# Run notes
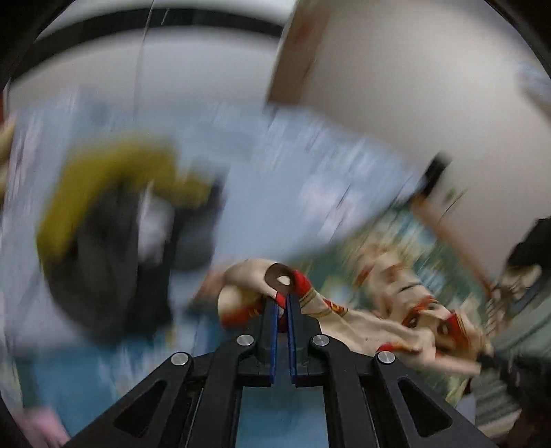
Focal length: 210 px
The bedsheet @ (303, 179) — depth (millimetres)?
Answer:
636 millimetres from the camera.
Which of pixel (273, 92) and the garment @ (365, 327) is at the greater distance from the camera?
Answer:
Pixel (273, 92), by depth.
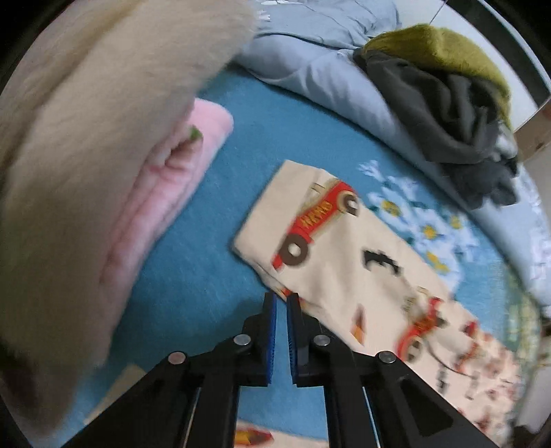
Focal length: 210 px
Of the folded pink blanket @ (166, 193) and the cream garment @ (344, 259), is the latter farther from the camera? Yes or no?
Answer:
yes
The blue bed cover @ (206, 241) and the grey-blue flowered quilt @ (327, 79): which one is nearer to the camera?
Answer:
The blue bed cover, it seems.
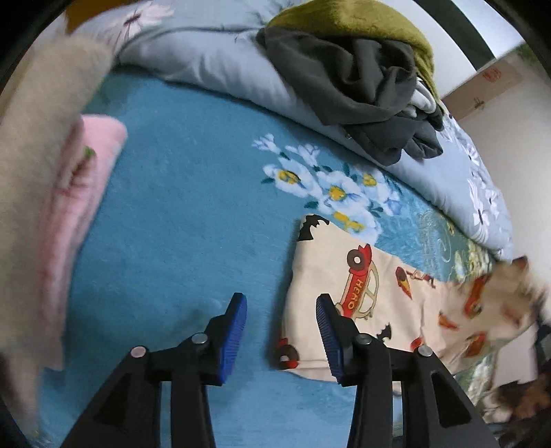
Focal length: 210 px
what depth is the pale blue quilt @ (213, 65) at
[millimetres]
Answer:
183 millimetres or so.
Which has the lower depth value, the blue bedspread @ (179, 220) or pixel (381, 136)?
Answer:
That's the blue bedspread @ (179, 220).
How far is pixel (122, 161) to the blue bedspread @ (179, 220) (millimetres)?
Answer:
Straight line: 91 millimetres.
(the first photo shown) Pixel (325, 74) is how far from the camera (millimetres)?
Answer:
2116 millimetres.
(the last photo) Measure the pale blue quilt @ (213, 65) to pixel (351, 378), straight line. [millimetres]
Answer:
306 millimetres
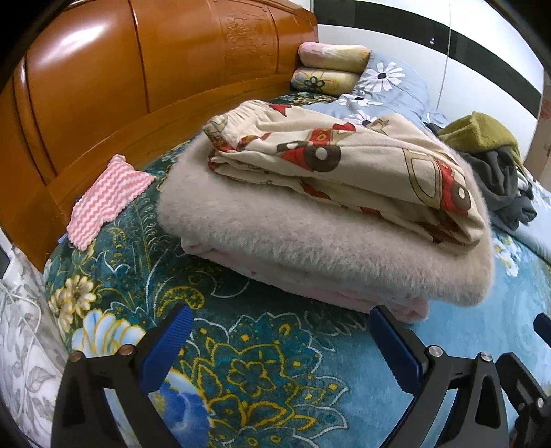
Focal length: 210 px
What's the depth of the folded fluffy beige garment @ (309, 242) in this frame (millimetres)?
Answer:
The camera is 134 millimetres from the folded fluffy beige garment @ (309, 242).
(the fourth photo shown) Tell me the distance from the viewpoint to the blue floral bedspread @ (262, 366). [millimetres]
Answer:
Estimated at 159 millimetres.
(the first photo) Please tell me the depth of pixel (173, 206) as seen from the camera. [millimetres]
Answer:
Roughly 306 millimetres from the viewpoint.
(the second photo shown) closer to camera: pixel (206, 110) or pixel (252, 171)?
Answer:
Looks like pixel (206, 110).
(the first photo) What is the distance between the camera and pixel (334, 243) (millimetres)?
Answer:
Depth: 508 millimetres.
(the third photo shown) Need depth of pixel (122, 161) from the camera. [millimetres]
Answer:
156 millimetres from the camera.
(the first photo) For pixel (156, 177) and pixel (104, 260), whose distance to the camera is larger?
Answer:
Pixel (156, 177) lies farther out.
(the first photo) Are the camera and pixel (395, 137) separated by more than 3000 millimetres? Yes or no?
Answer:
no
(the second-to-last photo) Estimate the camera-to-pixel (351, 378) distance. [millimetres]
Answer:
It's about 63 millimetres away.
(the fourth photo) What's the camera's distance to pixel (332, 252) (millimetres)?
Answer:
Its depth is about 130 millimetres.
